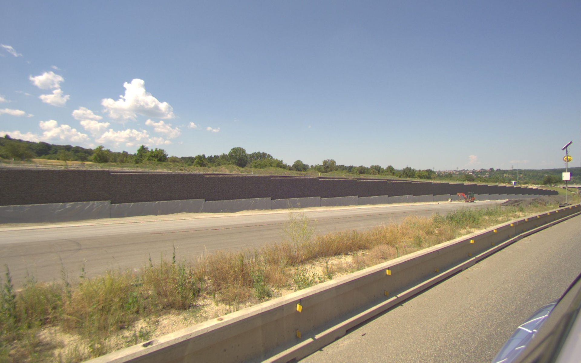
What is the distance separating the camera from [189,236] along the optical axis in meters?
18.9

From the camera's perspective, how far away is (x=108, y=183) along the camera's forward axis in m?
30.3

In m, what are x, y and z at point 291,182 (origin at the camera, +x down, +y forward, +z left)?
(0.70, 45.43, -0.70)

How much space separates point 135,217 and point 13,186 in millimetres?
9926

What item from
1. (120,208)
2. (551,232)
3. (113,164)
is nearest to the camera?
(551,232)

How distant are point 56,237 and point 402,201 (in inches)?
2163

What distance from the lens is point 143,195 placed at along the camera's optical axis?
32.3 metres

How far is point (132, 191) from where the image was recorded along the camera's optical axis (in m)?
31.6

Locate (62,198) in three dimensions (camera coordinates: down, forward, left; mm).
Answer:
(1809, 27943, 20812)

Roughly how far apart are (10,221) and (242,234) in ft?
69.9

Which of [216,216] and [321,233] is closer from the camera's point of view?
[321,233]

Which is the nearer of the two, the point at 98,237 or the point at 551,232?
the point at 551,232

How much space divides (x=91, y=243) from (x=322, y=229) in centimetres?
1440

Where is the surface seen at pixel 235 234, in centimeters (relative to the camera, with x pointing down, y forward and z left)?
(355, 1966, 334)

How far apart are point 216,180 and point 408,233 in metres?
29.0

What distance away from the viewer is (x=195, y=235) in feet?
63.7

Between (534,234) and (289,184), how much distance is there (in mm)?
37186

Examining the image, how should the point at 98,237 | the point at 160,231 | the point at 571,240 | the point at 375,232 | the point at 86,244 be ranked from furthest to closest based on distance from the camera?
1. the point at 160,231
2. the point at 98,237
3. the point at 86,244
4. the point at 375,232
5. the point at 571,240

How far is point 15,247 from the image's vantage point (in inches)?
602

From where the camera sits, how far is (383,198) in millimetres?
60246

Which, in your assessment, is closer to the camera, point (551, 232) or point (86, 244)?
point (551, 232)

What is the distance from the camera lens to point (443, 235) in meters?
11.0

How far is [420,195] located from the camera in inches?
2745
